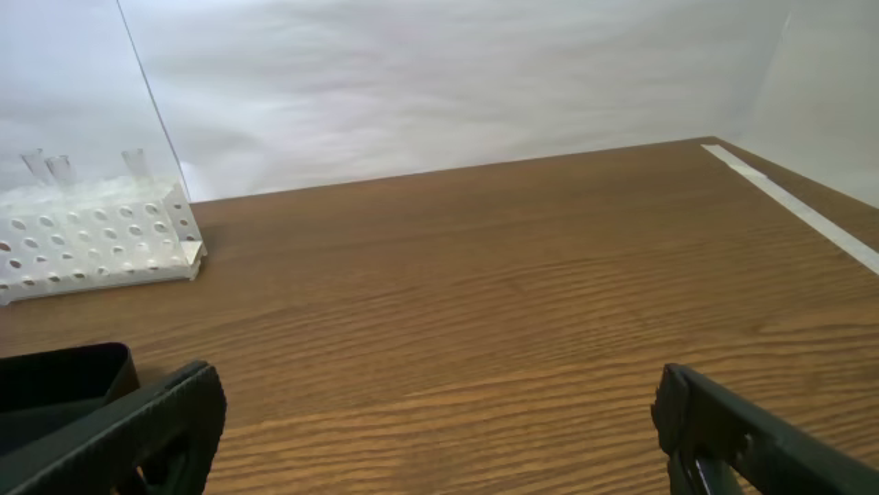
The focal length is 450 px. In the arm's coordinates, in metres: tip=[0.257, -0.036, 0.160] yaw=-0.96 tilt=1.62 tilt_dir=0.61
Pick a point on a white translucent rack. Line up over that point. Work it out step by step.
White translucent rack: pixel (99, 234)
Going straight down, the gripper lands: below the image
Gap right in the image ≈ -0.341 m
Gap up in the image ≈ 0.270 m
Image right, in the arm's axes = (cos(yaw), sin(yaw)) = (cos(-0.96), sin(-0.96)) = (0.574, -0.819)
Image up, in the arm's axes = (-sin(yaw), cos(yaw)) = (0.819, 0.574)
Move = gap right · image right + gap up · image up = -0.341 · (0.574, -0.819) + 0.270 · (0.819, 0.574) = (0.025, 0.434) m
New position = tip + move = (0.257, -0.036) + (0.025, 0.434) = (0.282, 0.398) m
Distance to move = √(0.025² + 0.434²) = 0.435 m
Lined up before moving (within 0.02 m)? 0.435 ≥ 0.02, so no
